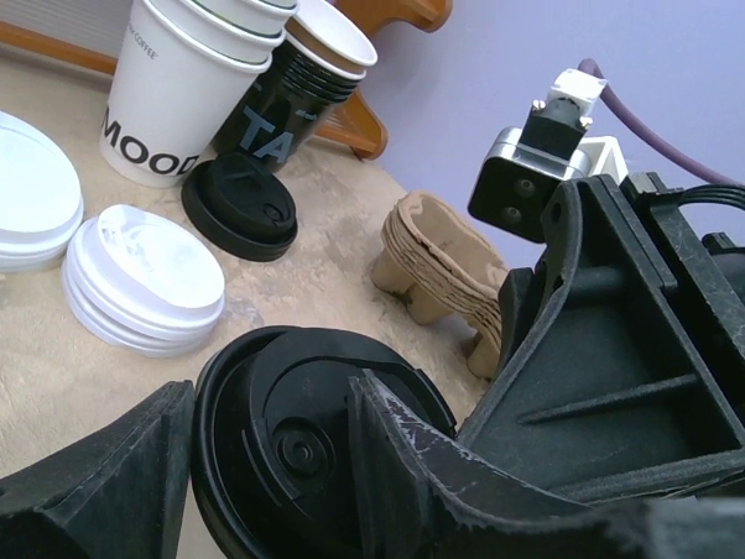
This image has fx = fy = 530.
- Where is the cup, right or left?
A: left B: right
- A
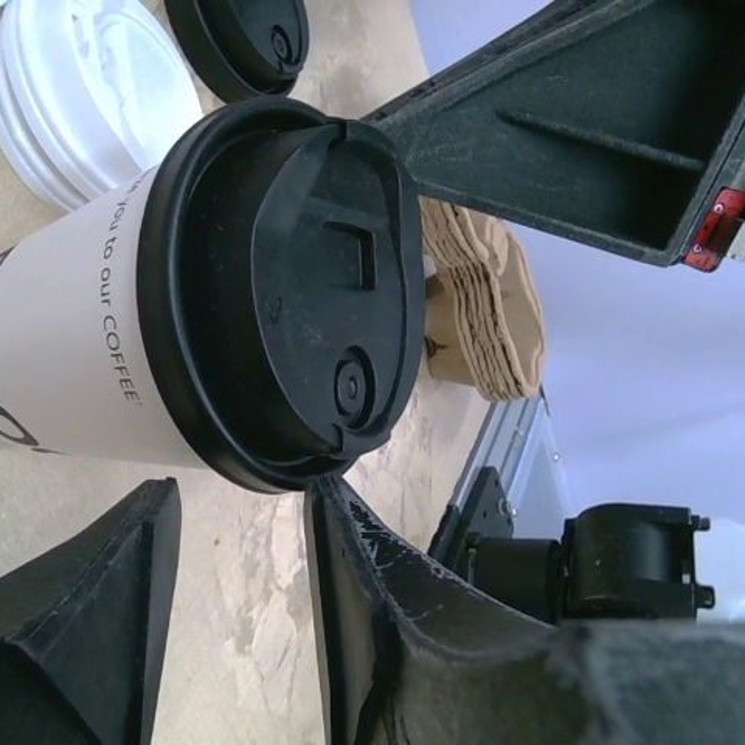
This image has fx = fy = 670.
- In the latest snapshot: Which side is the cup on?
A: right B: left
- B
